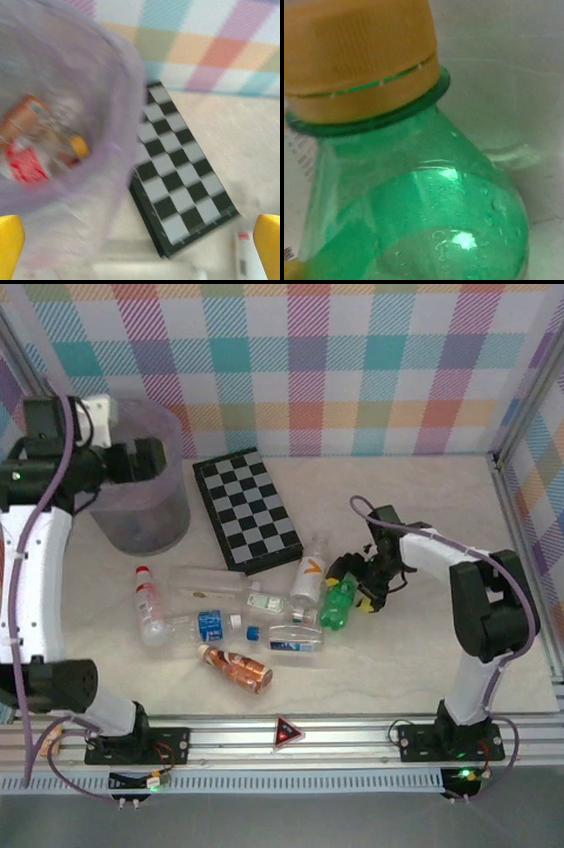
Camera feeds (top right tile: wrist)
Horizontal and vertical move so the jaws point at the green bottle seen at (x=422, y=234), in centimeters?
left 0.7; up 1.9
